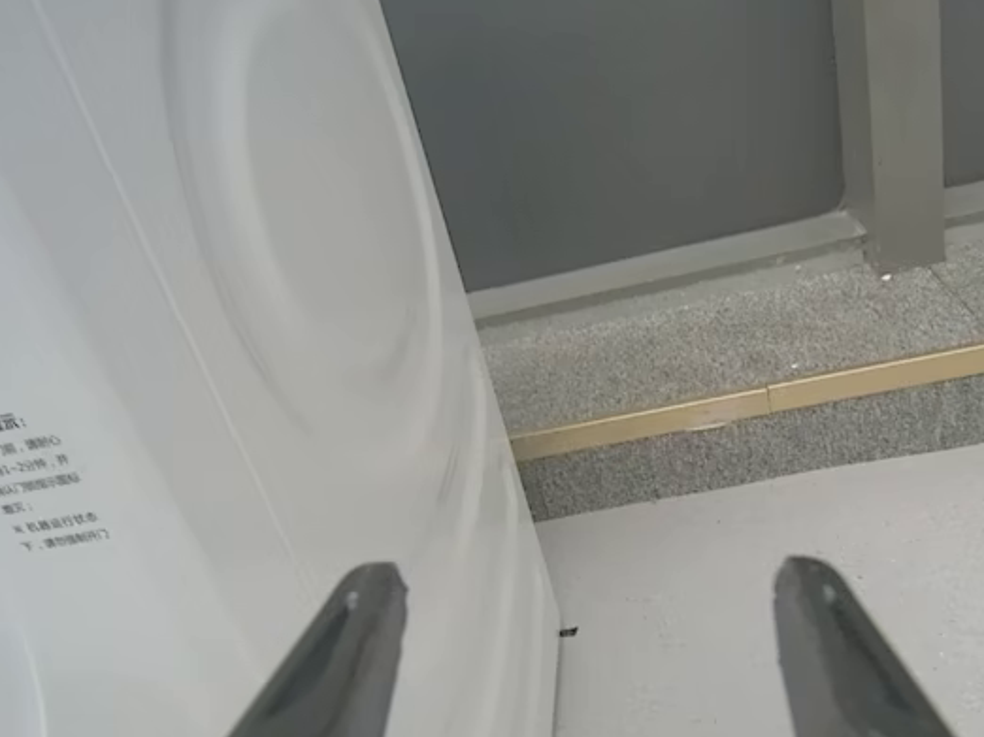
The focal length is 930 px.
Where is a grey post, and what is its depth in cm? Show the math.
Location: (902, 63)
Opposite edges: (835, 25), (938, 21)
Apparent size = √((938 - 835)² + (25 - 21)²) = 103 px
Actual size ≈ 10.5 cm
Depth = focal length × actual size / apparent size = 930 × 10.5 / 103 = 94.8 cm
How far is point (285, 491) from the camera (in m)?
0.36
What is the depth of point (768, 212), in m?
1.12
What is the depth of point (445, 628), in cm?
51.9
